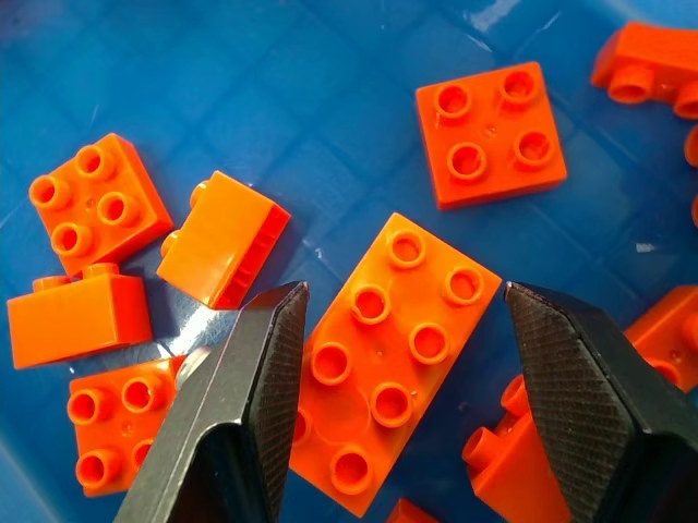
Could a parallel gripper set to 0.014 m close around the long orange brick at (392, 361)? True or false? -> false
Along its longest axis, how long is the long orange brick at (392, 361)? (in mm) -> 62 mm
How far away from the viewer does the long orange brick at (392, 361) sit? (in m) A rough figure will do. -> 0.10 m
